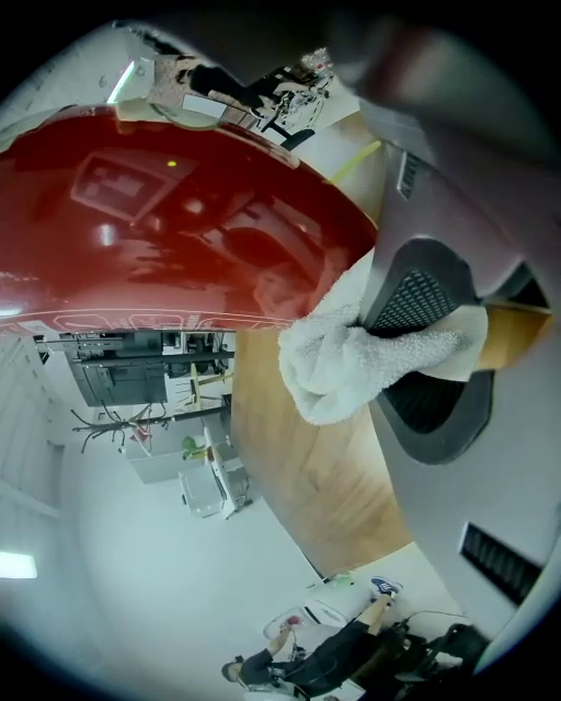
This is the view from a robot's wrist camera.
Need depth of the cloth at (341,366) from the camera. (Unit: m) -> Its depth is about 0.083 meters.
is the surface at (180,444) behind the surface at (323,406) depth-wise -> yep
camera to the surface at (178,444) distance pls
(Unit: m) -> The camera is 1.346 meters from the surface at (178,444).
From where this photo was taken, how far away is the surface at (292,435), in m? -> Its depth is about 0.315 meters.
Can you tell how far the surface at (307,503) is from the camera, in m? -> Approximately 0.279 meters.
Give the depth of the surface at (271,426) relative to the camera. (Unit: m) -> 0.379 meters or so.
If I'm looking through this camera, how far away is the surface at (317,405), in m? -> About 0.095 meters from the camera.
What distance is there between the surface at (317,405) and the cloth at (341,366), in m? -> It comes to 0.029 meters.
